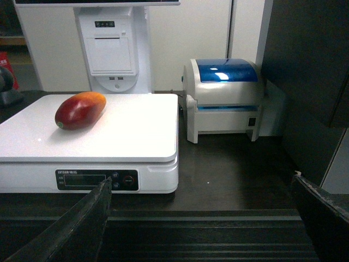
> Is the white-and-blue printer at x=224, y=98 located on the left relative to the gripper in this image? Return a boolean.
False
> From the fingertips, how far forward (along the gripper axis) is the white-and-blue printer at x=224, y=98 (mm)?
The white-and-blue printer at x=224, y=98 is 379 mm ahead.
